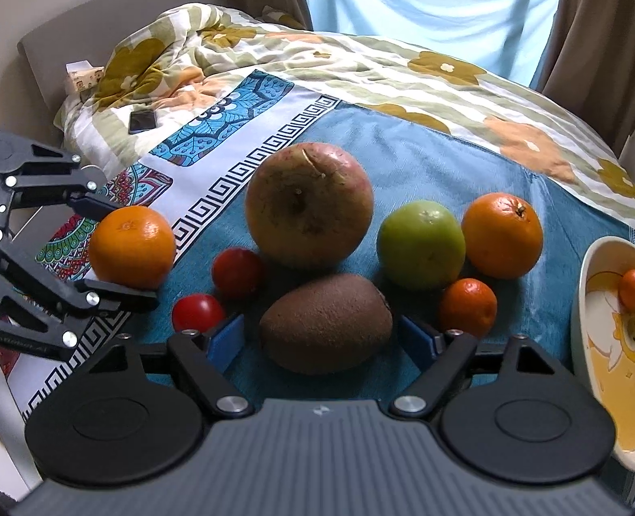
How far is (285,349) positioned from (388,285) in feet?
0.263

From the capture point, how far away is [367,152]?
261 mm

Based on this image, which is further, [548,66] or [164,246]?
[548,66]

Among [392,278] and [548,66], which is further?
[548,66]

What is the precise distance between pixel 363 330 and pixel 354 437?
0.294ft

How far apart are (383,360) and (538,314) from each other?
11.8 cm

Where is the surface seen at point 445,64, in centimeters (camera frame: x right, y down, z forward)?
(46.7, -69.9, 86.0)

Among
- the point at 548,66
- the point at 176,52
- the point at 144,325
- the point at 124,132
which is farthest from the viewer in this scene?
the point at 548,66

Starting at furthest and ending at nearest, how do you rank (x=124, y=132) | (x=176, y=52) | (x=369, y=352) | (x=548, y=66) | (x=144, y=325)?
1. (x=548, y=66)
2. (x=176, y=52)
3. (x=124, y=132)
4. (x=144, y=325)
5. (x=369, y=352)

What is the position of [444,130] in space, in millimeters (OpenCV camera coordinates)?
(295, -294, 610)

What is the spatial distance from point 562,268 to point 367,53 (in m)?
1.037

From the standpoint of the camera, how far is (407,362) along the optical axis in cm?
15.6

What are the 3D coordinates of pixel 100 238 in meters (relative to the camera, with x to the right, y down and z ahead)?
(-0.124, -0.010, 0.140)

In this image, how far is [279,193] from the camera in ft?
0.492

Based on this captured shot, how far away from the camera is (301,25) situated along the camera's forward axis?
1253mm

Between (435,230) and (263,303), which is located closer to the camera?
(435,230)

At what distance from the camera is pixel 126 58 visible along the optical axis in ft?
2.161

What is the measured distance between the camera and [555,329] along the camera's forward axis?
15.7cm

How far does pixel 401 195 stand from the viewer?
0.229 meters

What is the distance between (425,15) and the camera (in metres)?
1.017

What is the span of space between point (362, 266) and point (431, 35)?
149.0 centimetres

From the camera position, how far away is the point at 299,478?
37 millimetres

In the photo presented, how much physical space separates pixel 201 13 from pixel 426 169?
105.8cm
